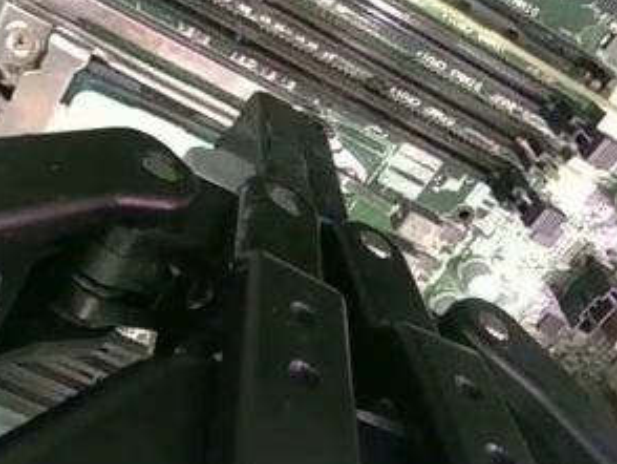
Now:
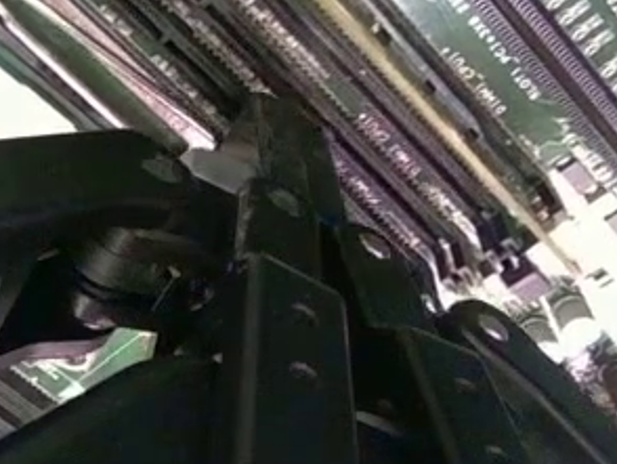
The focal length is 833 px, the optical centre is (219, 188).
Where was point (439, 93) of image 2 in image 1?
[475, 8]
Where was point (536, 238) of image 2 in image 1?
[603, 111]
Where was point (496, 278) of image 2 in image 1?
[577, 157]
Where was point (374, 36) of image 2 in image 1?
out of view
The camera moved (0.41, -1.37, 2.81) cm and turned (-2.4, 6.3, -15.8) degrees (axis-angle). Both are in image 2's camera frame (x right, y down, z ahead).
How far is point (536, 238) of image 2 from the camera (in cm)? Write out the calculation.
Same point in image 1: (603, 111)
Lens distortion: small
Without the rotation = (603, 111) rotated by (2.4, -6.3, 15.8) degrees = (509, 171)
Shift in y = 171 - 238 = -67 px
Pixels from centre = 171 - 188 = -17 px
Depth = (focal length * move down - pixels from centre * move ahead) / shift = (833 * (-1.37) - (-17) * 2.81) / (-67) = (-1141.21 - (-47.77)) / (-67) = -1093.44 / (-67) = 16.3 cm
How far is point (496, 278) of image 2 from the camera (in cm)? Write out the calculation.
Same point in image 1: (577, 157)
Lens distortion: small
Without the rotation = (577, 157) rotated by (2.4, -6.3, 15.8) degrees = (474, 207)
Shift in y = 207 - 278 = -71 px
Pixels from centre = 207 - 188 = 19 px
Depth = (focal length * move down - pixels from centre * move ahead) / shift = (833 * (-1.37) - 19 * 2.81) / (-71) = (-1141.21 - 53.39) / (-71) = -1194.6 / (-71) = 16.8 cm
